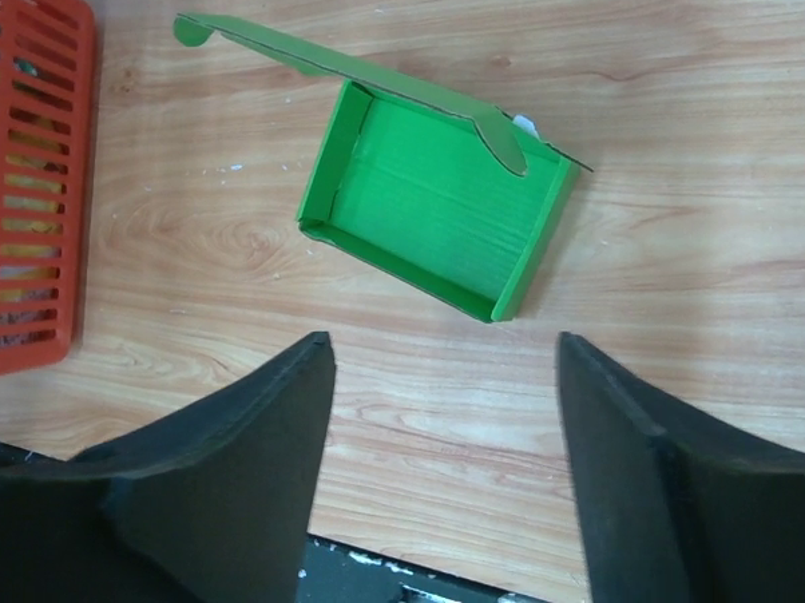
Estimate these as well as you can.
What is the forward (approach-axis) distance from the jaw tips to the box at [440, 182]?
Something like 5.8in.
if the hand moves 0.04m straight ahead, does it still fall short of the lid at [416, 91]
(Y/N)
Y
